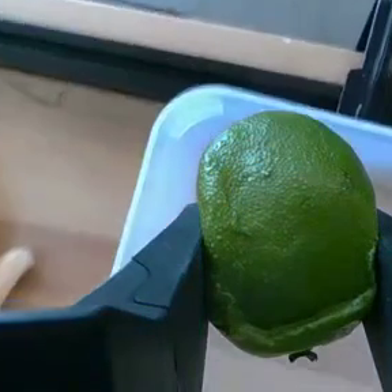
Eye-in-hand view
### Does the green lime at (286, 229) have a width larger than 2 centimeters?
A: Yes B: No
A: Yes

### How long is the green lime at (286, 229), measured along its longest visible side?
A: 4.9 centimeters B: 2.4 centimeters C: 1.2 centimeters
A: 4.9 centimeters

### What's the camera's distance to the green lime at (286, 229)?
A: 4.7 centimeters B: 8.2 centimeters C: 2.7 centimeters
B: 8.2 centimeters

